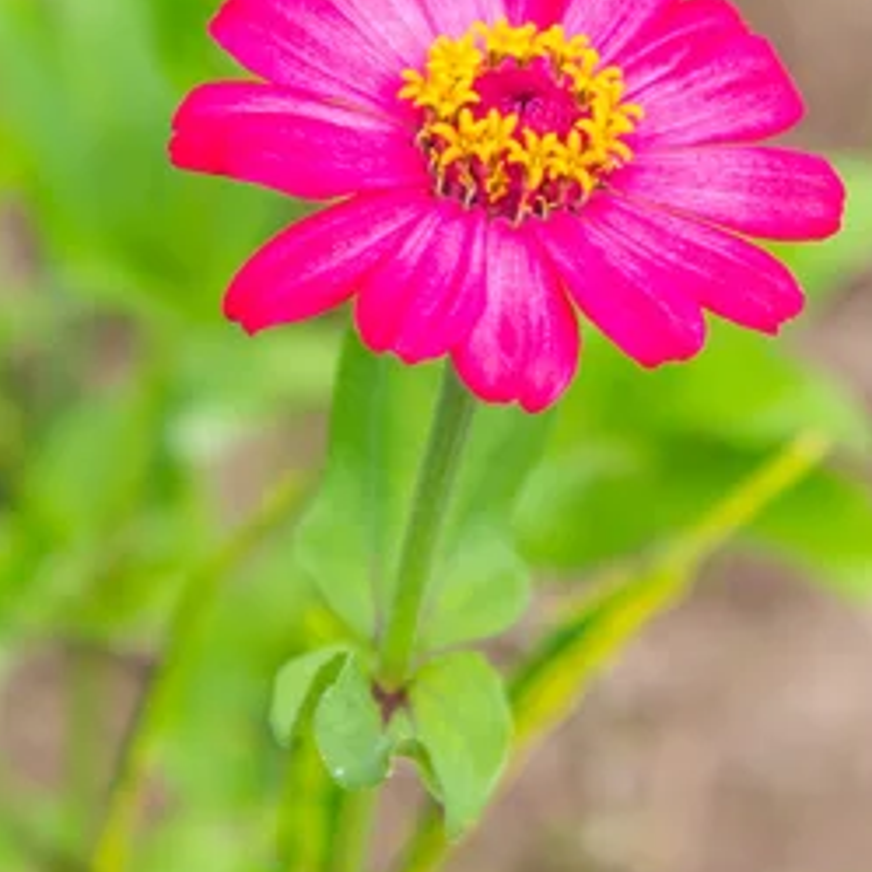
line length the pink zinnia flower at x=509, y=145 to the flower stem at x=397, y=656 = 2.3 in.
camera-to-flower stem at x=397, y=656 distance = 15.3 in.
line length the point at x=341, y=43 to the flower disc florets at x=520, y=117 = 0.8 in.
sensor-to-point at x=719, y=61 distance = 14.8 in.
measured depth of the pink zinnia flower at x=509, y=145 = 14.2 in.
depth order the point at x=625, y=421 vs the flower disc florets at x=520, y=117 - farther = The point at x=625, y=421.
the point at x=341, y=43 distance from viewpoint = 14.6 in.
the point at x=625, y=421 ↔ the point at x=719, y=61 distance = 7.7 in.
